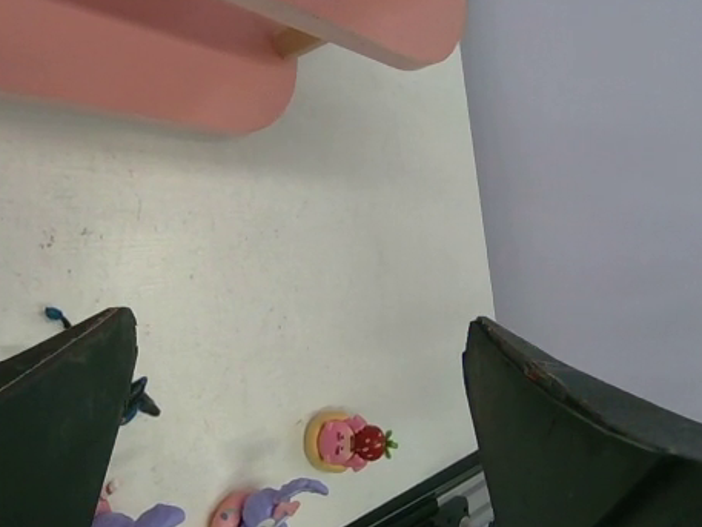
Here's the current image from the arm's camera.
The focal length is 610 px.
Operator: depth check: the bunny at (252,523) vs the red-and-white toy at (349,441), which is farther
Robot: The red-and-white toy.
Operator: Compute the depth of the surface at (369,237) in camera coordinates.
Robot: 64.6 cm.
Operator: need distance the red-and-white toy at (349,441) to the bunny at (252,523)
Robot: 12.1 cm.
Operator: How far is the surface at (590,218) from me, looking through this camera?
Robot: 84.1 cm.
